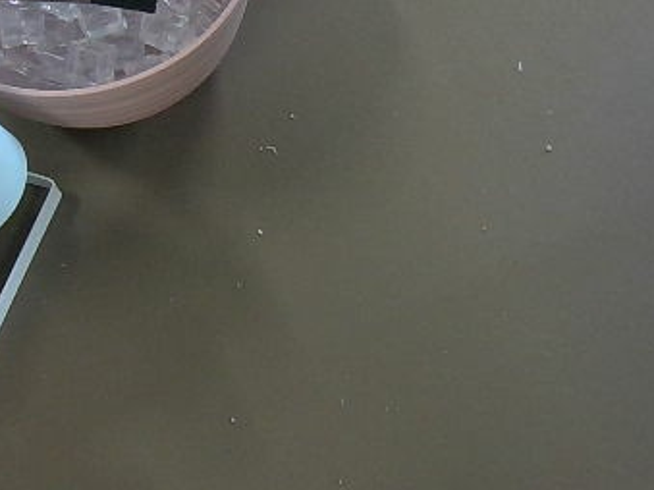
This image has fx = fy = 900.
From the camera, how far is the pink ice bowl located at column 93, row 53, in mm? Just the number.
495
Compute the norm of the vector from the pink ice bowl located at column 93, row 53 to the spot at pixel column 465, row 226. Report lengths in mm. Just the number.
230
Tell me the distance between the camera and the spot at pixel column 247, row 253. Report lengths in mm. Just the number.
513
Give me the depth of the spot at pixel column 585, row 56. Report lengths in mm. Just the number.
555
The spot at pixel column 429, row 305 is how far from the camera, in mm? Just the number.
500
How far apart, point to point, are the spot at pixel column 429, row 305 and the spot at pixel column 247, row 253, in mm? Just the number.
107
For this image, determine the depth of the spot at pixel column 465, row 222. Report lengths in mm. Just the number.
518
